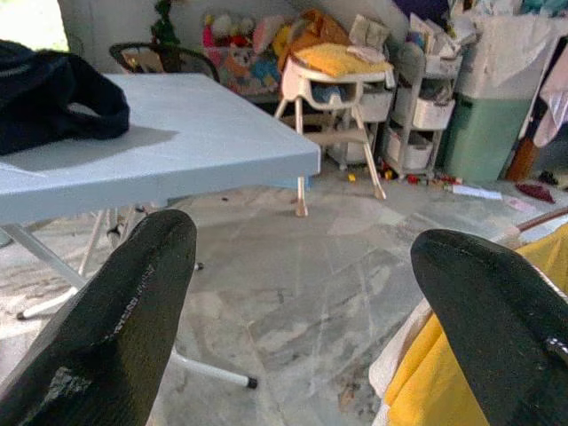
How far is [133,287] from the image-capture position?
64 millimetres

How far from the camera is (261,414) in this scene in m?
0.934

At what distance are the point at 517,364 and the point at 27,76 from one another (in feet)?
1.956

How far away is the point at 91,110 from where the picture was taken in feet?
1.821

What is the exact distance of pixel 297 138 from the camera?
0.623 meters

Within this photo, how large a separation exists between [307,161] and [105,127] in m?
0.314

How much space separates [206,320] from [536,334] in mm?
1220

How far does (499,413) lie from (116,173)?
18.90 inches

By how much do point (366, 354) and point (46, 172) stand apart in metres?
0.987

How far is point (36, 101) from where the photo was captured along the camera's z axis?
49.2 cm

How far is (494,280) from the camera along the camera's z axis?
6.9 centimetres

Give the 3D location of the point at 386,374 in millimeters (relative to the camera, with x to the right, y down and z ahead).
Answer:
(127, 205, 449)

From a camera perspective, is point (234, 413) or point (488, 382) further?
point (234, 413)

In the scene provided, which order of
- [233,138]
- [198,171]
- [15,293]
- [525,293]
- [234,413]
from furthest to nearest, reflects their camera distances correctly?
[15,293] → [234,413] → [233,138] → [198,171] → [525,293]

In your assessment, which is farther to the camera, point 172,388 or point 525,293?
point 172,388

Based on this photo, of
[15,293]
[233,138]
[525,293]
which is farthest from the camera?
[15,293]

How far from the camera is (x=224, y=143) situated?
586 millimetres

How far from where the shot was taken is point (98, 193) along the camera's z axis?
448 mm

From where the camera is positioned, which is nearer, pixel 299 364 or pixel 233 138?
pixel 233 138

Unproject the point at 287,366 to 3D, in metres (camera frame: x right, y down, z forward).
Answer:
(0.006, 0.458, 1.057)

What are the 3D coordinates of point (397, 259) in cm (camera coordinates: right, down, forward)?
(47.9, 20.9, 154.5)

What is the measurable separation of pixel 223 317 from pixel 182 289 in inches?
46.53

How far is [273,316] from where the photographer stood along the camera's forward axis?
122.4 cm
